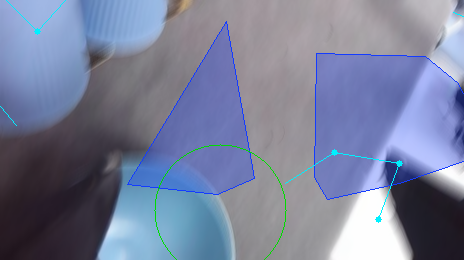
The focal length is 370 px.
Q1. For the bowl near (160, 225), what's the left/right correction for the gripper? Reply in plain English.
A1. That's 6.4 centimetres left.

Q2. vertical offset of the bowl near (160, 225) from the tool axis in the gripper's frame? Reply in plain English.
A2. Jog 11.6 centimetres down.

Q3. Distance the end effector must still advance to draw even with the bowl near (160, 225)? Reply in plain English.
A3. Approximately 10.3 centimetres.

